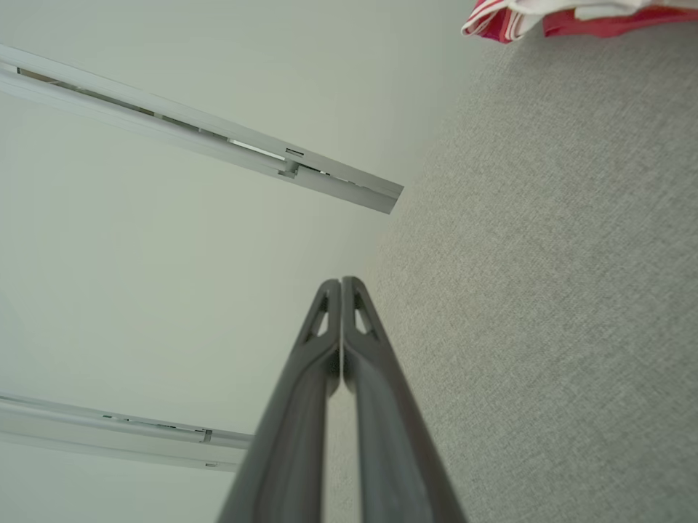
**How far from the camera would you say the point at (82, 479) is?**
Around 104.1 centimetres.

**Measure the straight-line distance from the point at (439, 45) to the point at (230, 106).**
Around 37.9 centimetres.

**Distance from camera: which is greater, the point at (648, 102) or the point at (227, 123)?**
The point at (227, 123).

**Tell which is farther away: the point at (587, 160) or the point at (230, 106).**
The point at (230, 106).

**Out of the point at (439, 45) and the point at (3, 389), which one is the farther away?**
The point at (3, 389).

